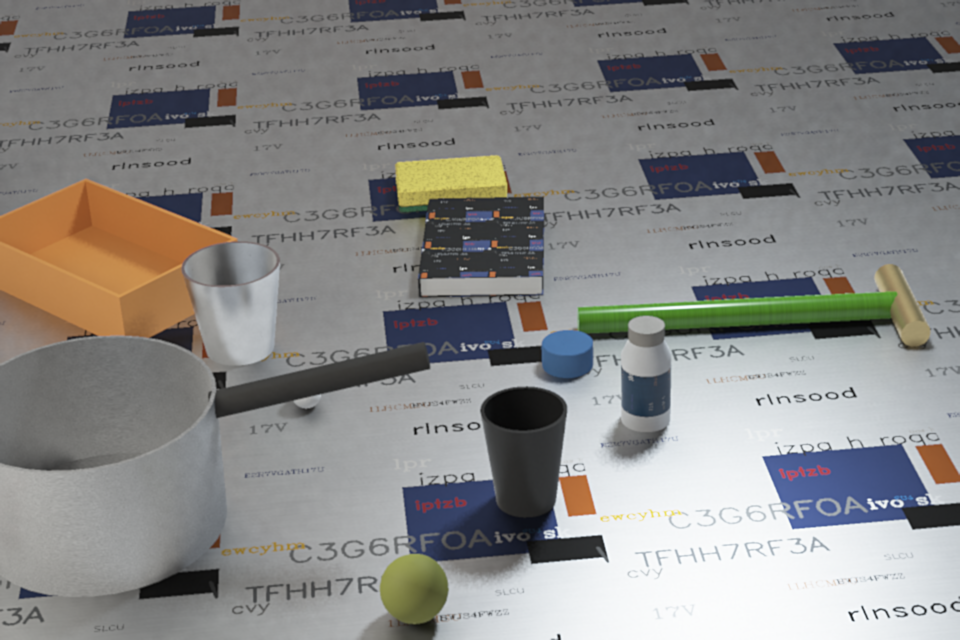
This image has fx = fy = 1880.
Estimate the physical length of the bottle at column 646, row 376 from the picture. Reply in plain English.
The longest visible dimension of the bottle at column 646, row 376 is 10 cm.
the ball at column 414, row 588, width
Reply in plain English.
Width-wise, the ball at column 414, row 588 comes in at 5 cm.
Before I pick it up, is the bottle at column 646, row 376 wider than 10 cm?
Nope.
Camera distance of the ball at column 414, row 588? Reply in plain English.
From the lens, the ball at column 414, row 588 is about 135 cm away.
